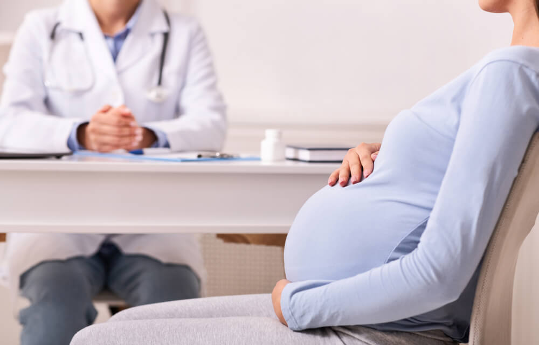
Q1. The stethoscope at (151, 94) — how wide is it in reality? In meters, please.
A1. Around 0.28 m

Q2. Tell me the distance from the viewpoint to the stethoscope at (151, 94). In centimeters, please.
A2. Around 209 cm

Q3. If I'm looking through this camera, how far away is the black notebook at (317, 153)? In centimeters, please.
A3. Around 165 cm

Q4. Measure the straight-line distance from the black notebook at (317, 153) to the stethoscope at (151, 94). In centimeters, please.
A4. Around 60 cm

